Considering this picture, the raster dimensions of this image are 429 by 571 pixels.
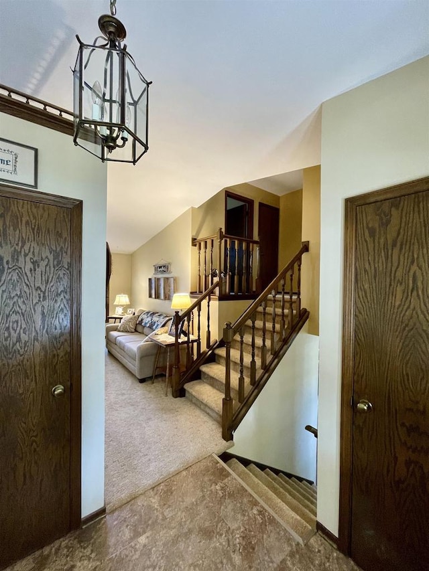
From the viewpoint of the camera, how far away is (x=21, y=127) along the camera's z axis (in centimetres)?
122

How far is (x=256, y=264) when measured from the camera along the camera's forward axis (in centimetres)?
435

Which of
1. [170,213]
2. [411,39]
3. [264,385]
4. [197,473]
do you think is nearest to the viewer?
[411,39]

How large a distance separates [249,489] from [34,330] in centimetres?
184

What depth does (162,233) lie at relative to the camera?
5195 mm

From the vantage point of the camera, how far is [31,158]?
1242 mm

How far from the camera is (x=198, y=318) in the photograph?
346 cm

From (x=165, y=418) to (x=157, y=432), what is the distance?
0.89 ft

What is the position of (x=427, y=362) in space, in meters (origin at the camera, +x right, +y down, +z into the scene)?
(1.04, 0.38, 1.13)

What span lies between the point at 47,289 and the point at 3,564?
1464 mm

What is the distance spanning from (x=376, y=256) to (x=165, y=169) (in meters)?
2.54

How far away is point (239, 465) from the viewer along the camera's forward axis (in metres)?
2.13

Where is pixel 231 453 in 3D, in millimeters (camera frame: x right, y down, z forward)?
(165, 1627, 2254)

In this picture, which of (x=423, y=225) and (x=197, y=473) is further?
(x=197, y=473)

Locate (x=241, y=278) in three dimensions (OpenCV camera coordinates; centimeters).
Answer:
(46, -11, 391)

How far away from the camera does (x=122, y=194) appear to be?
3.70m

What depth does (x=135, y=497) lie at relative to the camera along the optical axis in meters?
1.64

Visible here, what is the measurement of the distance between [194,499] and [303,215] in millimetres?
3148

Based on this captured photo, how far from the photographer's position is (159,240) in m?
5.35

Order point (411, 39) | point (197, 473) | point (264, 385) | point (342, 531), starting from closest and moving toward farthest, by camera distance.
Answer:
1. point (411, 39)
2. point (342, 531)
3. point (197, 473)
4. point (264, 385)

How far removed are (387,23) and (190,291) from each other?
3.64 meters

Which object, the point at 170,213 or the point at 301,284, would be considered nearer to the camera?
the point at 301,284
